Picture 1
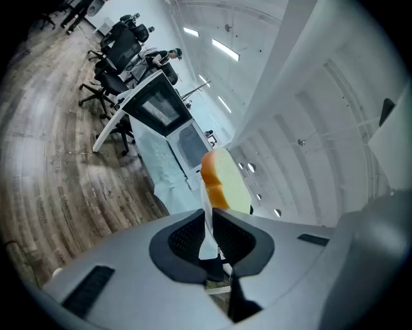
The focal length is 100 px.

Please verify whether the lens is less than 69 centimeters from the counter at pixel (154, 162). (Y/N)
Y
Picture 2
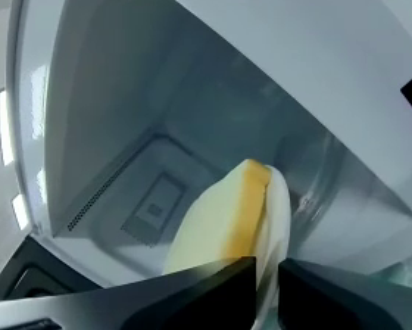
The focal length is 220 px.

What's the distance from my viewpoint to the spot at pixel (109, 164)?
33.0 centimeters from the camera.
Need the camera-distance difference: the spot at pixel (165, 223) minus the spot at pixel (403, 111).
Looks like 30.9 centimeters.
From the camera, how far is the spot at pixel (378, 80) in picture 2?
I'd say 4.9 centimeters.
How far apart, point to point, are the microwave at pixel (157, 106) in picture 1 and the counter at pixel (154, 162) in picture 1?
About 28.2 centimeters, straight-line.
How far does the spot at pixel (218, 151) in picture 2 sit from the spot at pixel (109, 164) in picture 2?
It comes to 19.1 centimeters.
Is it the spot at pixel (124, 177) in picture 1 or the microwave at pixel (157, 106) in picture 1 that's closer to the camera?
It looks like the microwave at pixel (157, 106) in picture 1 is nearer.
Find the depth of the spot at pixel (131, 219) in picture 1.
I'd say 71.8 centimeters.
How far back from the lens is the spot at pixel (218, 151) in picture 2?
Roughly 42.5 centimeters.
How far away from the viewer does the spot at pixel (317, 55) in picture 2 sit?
It's about 5.3 centimeters away.
